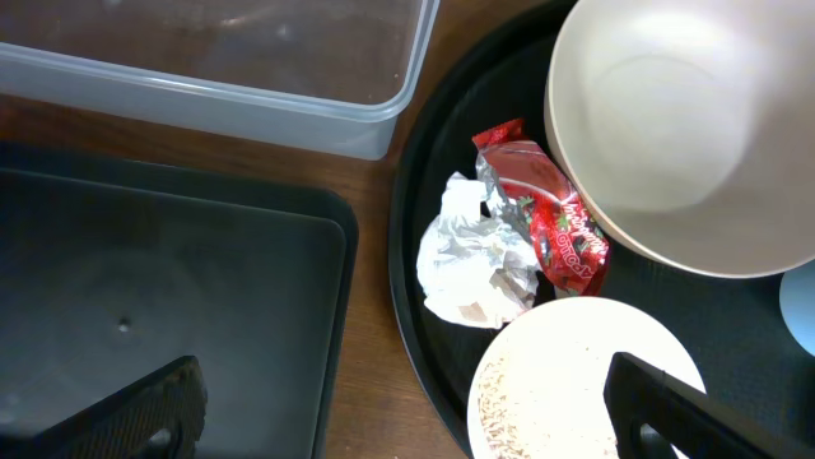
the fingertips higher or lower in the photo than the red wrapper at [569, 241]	Lower.
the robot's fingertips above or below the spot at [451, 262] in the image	Below.
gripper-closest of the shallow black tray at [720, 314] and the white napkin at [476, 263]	The white napkin.
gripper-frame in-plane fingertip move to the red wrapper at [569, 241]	Right 95 millimetres, down 40 millimetres.
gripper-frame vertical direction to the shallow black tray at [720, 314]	Down.
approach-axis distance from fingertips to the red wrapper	143 millimetres.
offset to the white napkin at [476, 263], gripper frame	Right 39 millimetres, down 46 millimetres, forward 129 millimetres.
